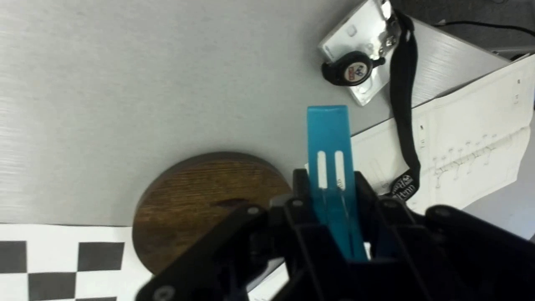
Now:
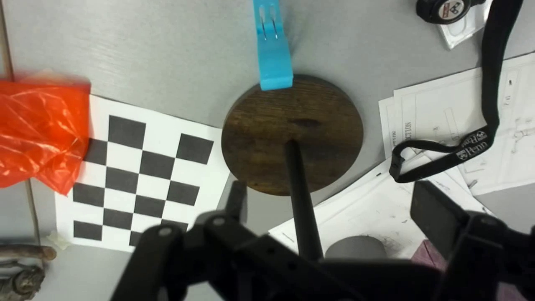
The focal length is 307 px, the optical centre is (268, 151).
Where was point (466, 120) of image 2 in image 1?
[390, 167]
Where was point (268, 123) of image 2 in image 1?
[186, 211]
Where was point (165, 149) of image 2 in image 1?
[60, 264]
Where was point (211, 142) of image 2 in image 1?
[121, 244]
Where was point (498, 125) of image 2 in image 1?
[419, 167]
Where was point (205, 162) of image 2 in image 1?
[117, 267]
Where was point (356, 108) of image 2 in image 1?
[282, 178]
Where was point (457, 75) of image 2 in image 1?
[374, 128]
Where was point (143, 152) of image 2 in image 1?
[30, 275]
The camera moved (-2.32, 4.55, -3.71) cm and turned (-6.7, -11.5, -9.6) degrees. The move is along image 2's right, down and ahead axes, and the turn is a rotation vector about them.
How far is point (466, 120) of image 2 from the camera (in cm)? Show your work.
Same point in image 1: (390, 167)
Lens distortion: small
Without the rotation = (390, 167) rotated by (6.7, 11.5, 9.6) degrees = (466, 159)
Disparity in y = 159 - 120 = 39 px
Pixels from centre = 159 - 151 = 8 px
Depth = (focal length * move down - pixels from centre * move ahead) / disparity = (307 * 4.55 - 8 * (-3.71)) / 39 = (1396.85 - (-29.68)) / 39 = 1426.53 / 39 = 36.6 cm
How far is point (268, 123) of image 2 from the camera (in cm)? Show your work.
Same point in image 1: (186, 211)
Lens distortion: small
Without the rotation = (186, 211) rotated by (6.7, 11.5, 9.6) degrees = (244, 164)
Disparity in y = 164 - 123 = 41 px
Pixels from centre = 164 - 151 = 13 px
Depth = (focal length * move down - pixels from centre * move ahead) / disparity = (307 * 4.55 - 13 * (-3.71)) / 41 = (1396.85 - (-48.23)) / 41 = 1445.08 / 41 = 35.2 cm
